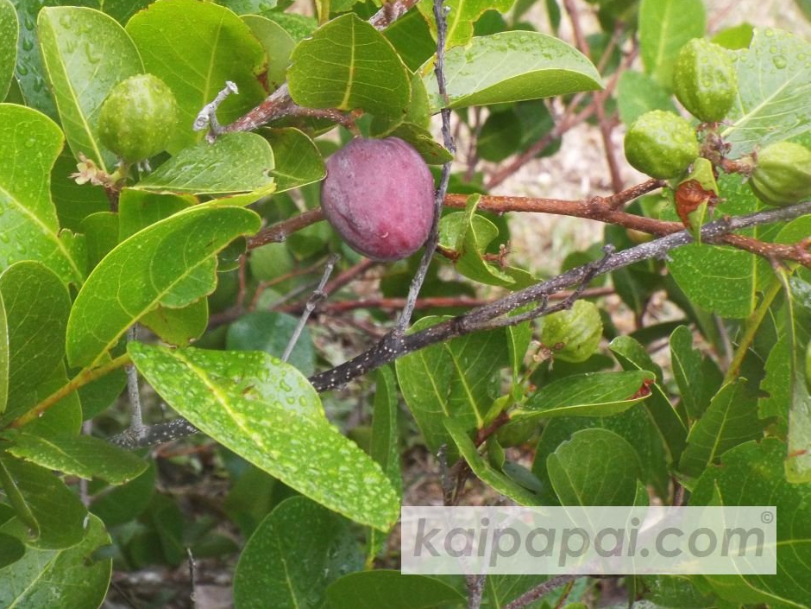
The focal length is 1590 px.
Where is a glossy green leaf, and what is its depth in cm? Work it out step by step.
Location: (271, 426)
Opposite edges: (129, 343), (397, 510)
Size in the image = √((397 − 129)² + (510 − 343)²) = 316 px
Physical size ≈ 6.9 cm
Distance from the camera = focal length × physical size / size in the image = 1590 × 6.9 / 316 = 34.7 cm
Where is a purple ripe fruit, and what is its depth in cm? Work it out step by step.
Location: (380, 198)
Opposite edges: (355, 139), (404, 256)
Size in the image = √((404 − 355)² + (256 − 139)²) = 127 px
Physical size ≈ 3.1 cm
Distance from the camera = focal length × physical size / size in the image = 1590 × 3.1 / 127 = 38.8 cm
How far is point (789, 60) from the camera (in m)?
0.43
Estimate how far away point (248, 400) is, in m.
0.36
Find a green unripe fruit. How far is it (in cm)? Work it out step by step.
Location: (138, 117)
Opposite edges: (121, 157), (157, 77)
Size in the image = √((157 − 121)² + (157 − 77)²) = 88 px
Physical size ≈ 2.0 cm
Distance from the camera = focal length × physical size / size in the image = 1590 × 2.0 / 88 = 36.1 cm
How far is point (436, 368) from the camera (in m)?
0.45
